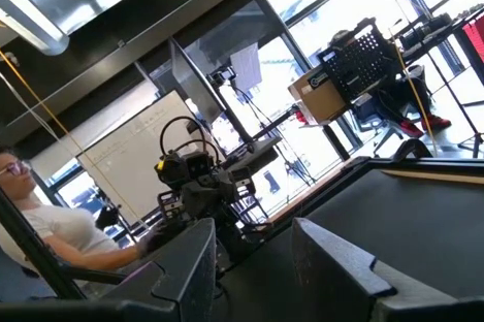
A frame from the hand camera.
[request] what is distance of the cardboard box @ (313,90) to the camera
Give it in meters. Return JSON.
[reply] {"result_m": 2.384}
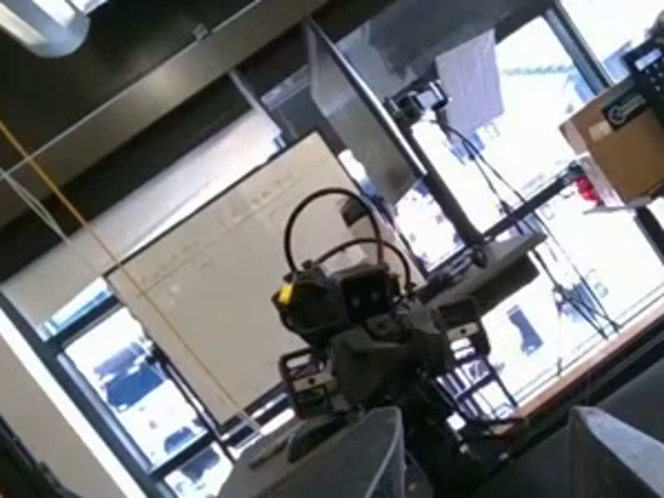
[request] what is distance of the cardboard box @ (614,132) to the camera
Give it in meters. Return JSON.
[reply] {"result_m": 2.383}
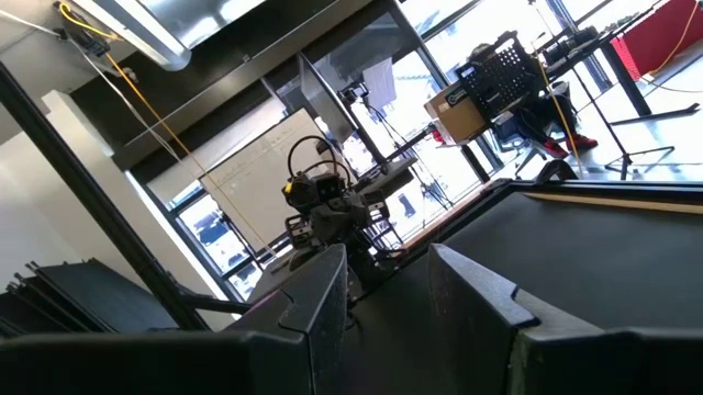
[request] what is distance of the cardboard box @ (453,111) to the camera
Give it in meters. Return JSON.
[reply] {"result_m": 2.384}
